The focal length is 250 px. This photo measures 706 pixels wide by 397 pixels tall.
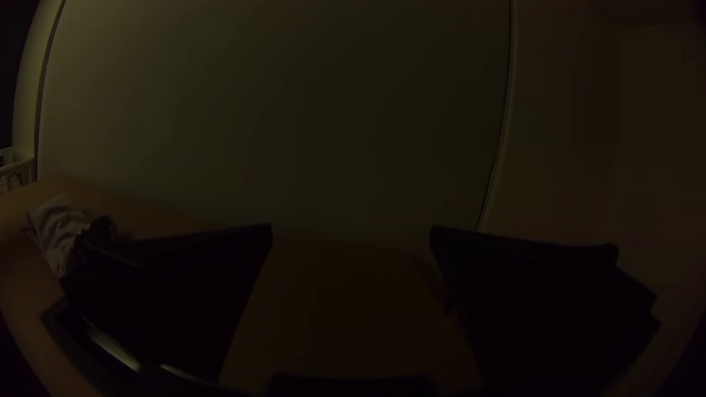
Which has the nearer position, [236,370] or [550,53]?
[236,370]

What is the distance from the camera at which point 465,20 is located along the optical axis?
0.600 meters

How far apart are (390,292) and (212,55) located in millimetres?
666

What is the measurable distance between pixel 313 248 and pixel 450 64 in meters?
0.589

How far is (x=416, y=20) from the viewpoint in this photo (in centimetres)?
58.1

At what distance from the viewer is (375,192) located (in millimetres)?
629

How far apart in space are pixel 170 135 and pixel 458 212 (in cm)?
82.1

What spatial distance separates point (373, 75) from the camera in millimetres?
587

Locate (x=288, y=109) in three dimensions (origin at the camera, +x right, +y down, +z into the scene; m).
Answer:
(-0.147, -0.136, 0.569)

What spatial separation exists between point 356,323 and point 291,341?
10.3cm

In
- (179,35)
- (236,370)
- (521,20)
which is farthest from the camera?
(521,20)

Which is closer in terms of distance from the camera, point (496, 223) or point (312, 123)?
point (312, 123)

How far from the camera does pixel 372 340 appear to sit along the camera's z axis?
29.2 centimetres

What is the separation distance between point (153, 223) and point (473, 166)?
84.1 centimetres

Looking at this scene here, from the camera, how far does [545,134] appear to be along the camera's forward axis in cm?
64.4

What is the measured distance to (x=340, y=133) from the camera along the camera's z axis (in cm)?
59.5

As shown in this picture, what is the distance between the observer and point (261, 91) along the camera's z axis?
0.553 meters

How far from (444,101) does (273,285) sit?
587 mm

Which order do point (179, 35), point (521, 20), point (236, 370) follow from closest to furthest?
point (236, 370) < point (179, 35) < point (521, 20)

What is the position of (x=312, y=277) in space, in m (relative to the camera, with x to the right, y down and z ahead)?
(-0.072, 0.200, 0.426)

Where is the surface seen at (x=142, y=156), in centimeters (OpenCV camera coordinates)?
(-58.0, -3.0, 52.2)

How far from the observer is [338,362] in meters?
0.243
